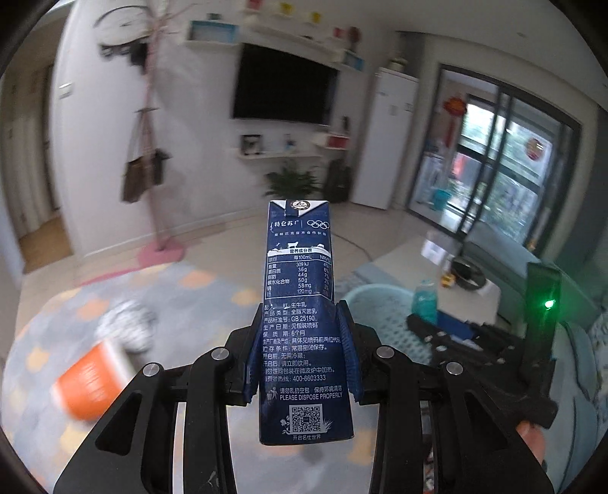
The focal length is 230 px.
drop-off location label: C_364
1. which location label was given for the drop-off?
The drop-off label is C_364.
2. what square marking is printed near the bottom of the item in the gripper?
There's a QR code printed near the bottom.
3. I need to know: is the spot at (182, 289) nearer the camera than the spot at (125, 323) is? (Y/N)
N
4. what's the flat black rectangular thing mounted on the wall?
It's a television.
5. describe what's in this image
A gripper holds a dark blue carton with white print in a living room, with a tipped orange and white container on a patterned surface, a wall-mounted TV, a plant and glass sliding doors behind.
